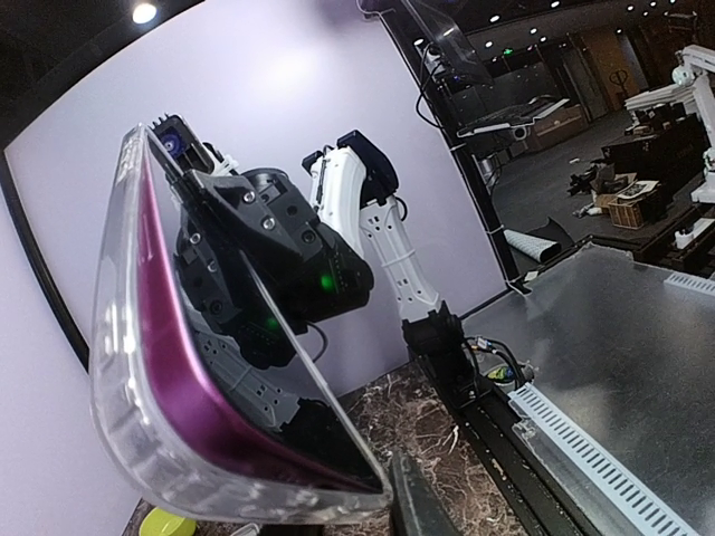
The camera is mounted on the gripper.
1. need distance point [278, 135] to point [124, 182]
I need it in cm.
73.5 cm.
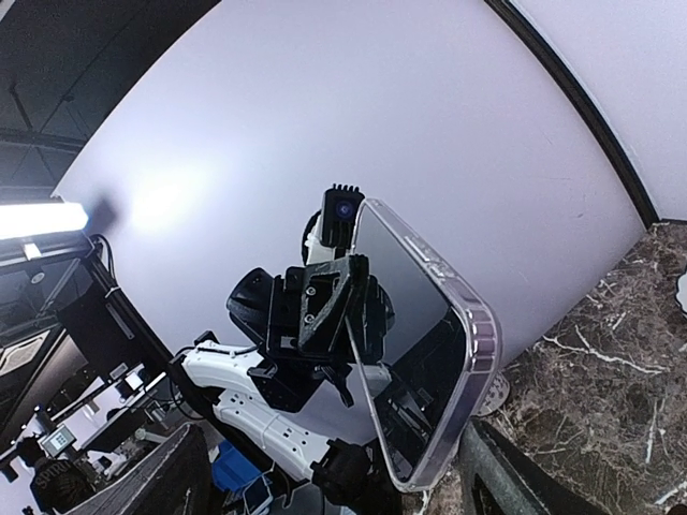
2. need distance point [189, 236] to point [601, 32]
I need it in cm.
84.6 cm.
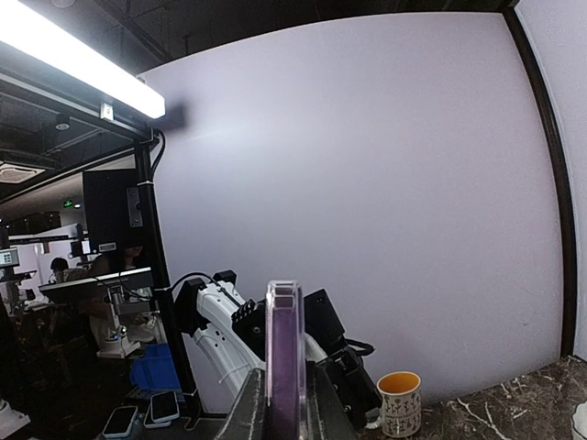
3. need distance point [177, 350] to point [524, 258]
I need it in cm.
86.9 cm.
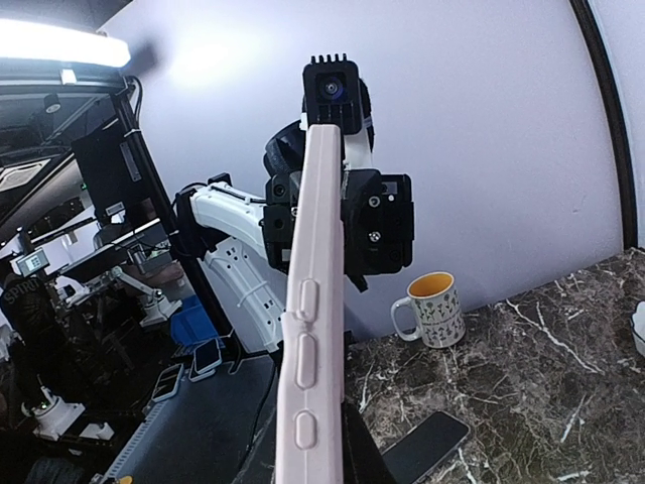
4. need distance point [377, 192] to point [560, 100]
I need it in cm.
61.3 cm.
